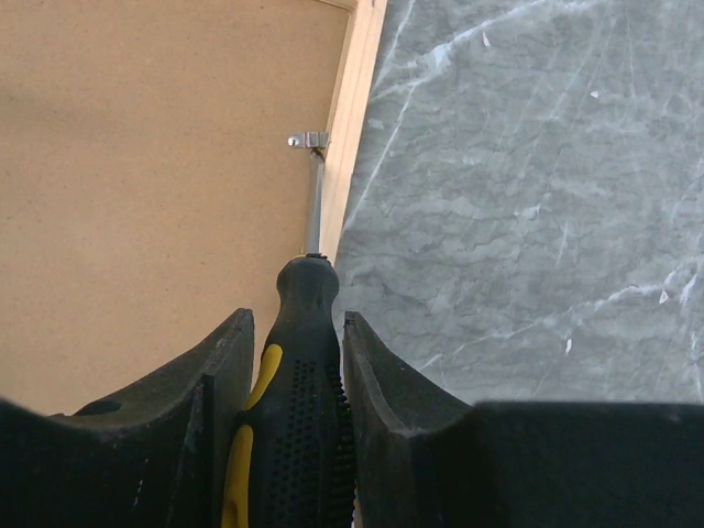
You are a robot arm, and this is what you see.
Operator: Please tell me the depth of the spot at 41,206 as seen from the camera. Report lengths in cm.
Robot: Approx. 21.1 cm.
Operator: How far off is the spot at 382,120 from whoever took this picture? Report lengths in cm.
Robot: Approx. 26.4 cm.
Operator: Distance of the spot at 422,288 from the lens? Report lengths in cm.
Robot: Approx. 27.1 cm.
Operator: How much distance separates the camera from the spot at 222,81? Report lengths in cm.
Robot: Approx. 23.3 cm.
